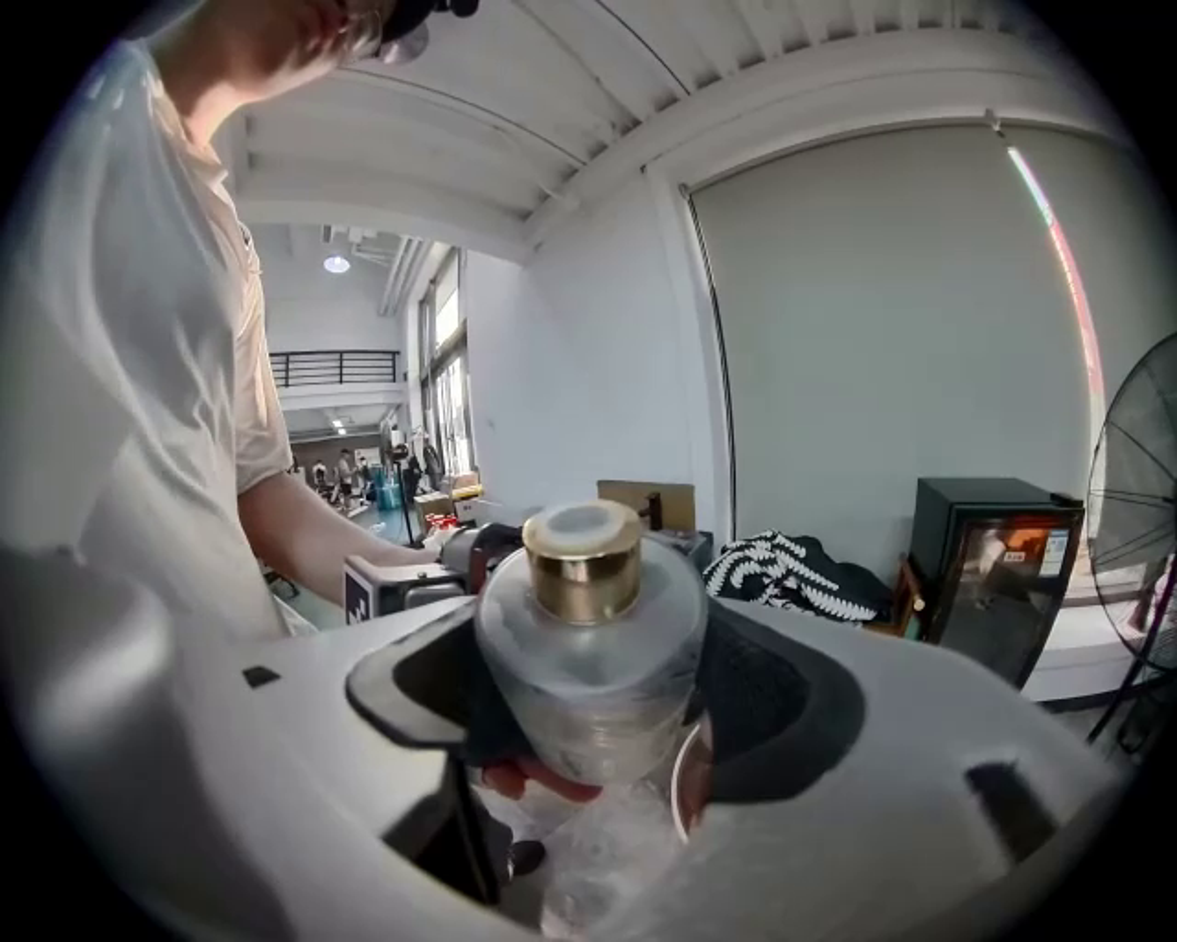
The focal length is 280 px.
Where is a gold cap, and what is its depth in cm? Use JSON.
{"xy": [585, 563], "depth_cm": 5.9}
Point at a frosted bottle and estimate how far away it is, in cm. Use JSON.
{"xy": [594, 654], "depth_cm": 6.3}
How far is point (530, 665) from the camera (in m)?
0.063
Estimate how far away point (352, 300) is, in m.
4.753
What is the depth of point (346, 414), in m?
5.026
